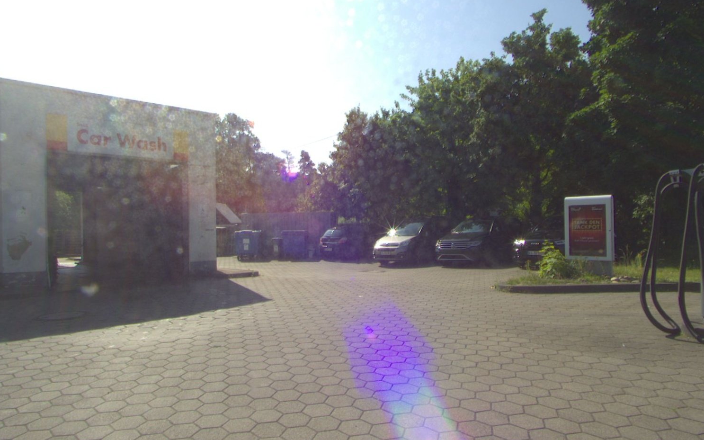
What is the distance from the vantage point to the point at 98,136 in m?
11.1

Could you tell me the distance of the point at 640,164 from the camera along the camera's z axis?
43.6 feet

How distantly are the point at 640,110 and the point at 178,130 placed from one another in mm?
12696

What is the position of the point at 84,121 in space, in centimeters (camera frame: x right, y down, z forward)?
(-648, -230, 1085)

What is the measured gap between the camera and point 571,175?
16.7m

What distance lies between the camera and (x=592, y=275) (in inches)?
406

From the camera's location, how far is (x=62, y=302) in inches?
326

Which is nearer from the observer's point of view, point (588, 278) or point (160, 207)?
point (588, 278)

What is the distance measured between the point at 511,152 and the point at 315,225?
10179 mm

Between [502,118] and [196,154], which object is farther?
[502,118]

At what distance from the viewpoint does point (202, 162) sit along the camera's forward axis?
42.9ft

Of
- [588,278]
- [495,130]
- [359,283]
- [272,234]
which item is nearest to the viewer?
[588,278]

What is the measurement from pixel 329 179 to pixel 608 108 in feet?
42.0

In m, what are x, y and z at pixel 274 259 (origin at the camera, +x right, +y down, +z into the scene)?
(-3.63, 1.78, 21.60)

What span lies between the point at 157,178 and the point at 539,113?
13.4 metres

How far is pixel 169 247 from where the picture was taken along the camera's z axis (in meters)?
13.8

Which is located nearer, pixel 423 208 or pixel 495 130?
pixel 495 130

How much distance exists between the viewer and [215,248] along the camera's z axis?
13299 millimetres

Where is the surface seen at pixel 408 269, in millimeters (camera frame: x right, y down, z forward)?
(2011, 1700, 16905)

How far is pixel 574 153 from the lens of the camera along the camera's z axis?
15.1 meters

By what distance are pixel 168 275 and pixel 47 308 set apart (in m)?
4.91

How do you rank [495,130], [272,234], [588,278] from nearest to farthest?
[588,278]
[495,130]
[272,234]

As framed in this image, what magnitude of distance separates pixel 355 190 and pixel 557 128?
9.69 meters
